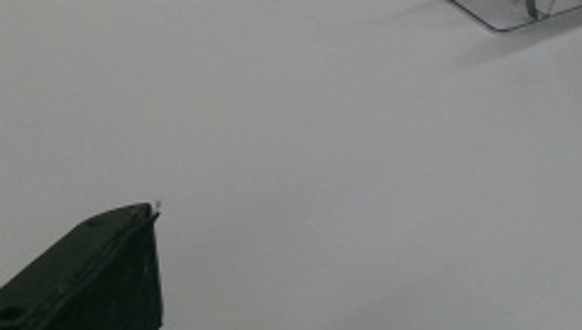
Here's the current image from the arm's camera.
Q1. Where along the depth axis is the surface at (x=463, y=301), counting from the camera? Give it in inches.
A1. 7.3in

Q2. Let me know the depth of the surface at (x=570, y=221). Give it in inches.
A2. 8.4in

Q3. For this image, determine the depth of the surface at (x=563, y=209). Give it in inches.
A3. 8.6in

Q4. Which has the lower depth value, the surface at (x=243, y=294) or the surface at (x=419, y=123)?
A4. the surface at (x=243, y=294)

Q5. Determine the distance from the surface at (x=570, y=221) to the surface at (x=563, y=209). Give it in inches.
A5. 0.3in

